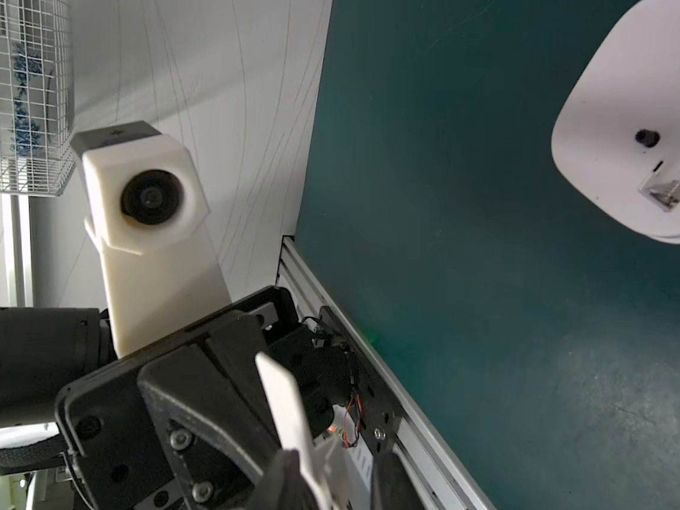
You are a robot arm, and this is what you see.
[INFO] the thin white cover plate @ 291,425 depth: 105 mm
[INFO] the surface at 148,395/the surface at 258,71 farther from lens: The surface at 258,71
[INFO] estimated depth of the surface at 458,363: 327 mm
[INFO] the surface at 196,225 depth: 143 mm
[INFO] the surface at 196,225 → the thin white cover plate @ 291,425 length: 75 mm
